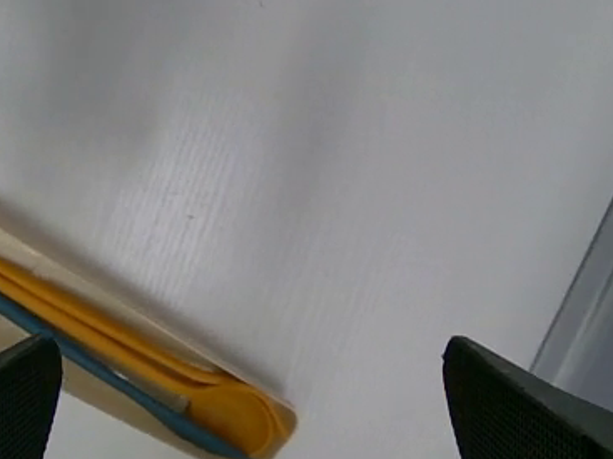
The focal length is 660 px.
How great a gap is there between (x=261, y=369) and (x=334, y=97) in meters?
0.142

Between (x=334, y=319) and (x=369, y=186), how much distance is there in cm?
7.3

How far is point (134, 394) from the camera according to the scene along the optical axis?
0.300 m

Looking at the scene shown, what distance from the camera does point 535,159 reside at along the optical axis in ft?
1.207

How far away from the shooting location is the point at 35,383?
12.4 cm

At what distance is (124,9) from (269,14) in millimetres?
63

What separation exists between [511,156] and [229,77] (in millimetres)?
163

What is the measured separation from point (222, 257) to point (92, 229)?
63 mm

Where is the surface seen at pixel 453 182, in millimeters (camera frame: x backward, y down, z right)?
(-350, -24, 76)

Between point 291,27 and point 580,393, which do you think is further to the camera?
point 580,393

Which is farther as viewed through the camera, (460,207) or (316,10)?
(460,207)

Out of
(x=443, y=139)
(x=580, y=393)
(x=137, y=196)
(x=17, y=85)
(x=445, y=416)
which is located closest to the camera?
(x=17, y=85)

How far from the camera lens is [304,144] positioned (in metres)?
0.311

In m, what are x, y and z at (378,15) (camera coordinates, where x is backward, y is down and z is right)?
(-0.308, -0.098, 0.032)

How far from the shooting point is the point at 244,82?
0.957 ft

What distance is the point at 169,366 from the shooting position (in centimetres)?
30.4

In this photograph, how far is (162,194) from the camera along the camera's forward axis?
292 mm

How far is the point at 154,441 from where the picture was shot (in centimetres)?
32.7

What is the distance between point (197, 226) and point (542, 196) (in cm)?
19.8

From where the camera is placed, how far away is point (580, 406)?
9.9 centimetres

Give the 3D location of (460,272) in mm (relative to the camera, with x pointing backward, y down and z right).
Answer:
(-369, 24, 85)

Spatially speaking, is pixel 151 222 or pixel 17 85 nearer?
pixel 17 85

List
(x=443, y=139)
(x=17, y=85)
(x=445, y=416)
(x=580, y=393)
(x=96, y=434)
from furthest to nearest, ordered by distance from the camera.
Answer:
(x=580, y=393), (x=445, y=416), (x=443, y=139), (x=96, y=434), (x=17, y=85)
